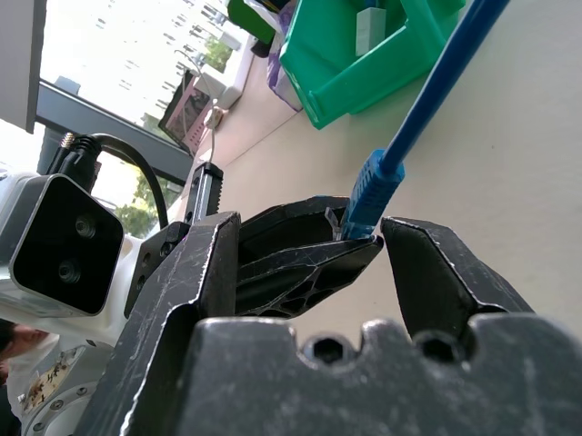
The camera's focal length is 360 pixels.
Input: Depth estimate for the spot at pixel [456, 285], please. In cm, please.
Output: Approximately 6.7 cm.
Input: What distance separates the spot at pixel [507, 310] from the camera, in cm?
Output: It's roughly 6.2 cm from the lens.
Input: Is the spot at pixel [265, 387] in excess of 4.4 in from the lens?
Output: Nope
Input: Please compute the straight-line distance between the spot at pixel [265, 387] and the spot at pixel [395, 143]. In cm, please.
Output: Somewhere around 5.3 cm.
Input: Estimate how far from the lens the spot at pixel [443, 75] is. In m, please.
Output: I'd say 0.066 m.
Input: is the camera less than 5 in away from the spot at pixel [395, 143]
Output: Yep
